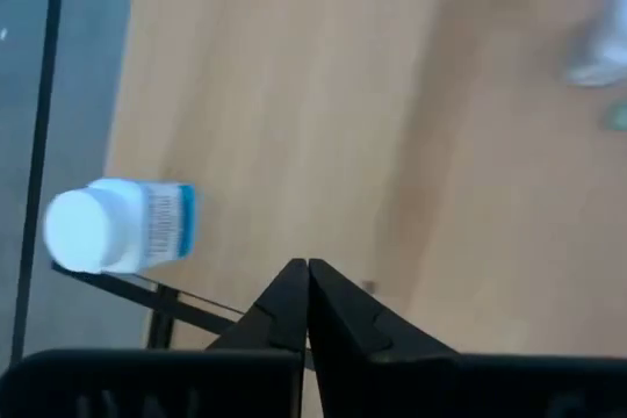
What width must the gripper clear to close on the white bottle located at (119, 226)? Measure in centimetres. 5.0
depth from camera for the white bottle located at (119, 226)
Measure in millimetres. 178
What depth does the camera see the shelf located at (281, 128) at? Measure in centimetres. 22.8
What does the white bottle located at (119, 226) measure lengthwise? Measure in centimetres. 8.5
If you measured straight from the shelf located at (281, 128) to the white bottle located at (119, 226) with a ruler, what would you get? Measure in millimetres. 109
